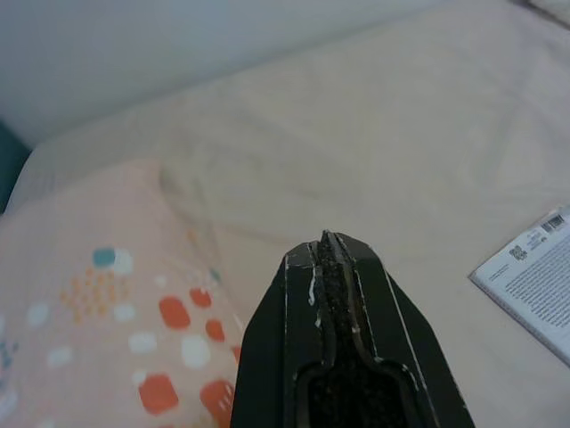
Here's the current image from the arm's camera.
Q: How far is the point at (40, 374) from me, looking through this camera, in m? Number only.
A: 0.262
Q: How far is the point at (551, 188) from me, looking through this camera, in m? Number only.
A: 0.421
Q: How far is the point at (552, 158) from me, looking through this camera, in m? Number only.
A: 0.447
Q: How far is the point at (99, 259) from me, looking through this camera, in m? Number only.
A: 0.335
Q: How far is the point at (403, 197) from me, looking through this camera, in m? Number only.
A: 0.464
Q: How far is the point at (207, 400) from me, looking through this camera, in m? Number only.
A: 0.263
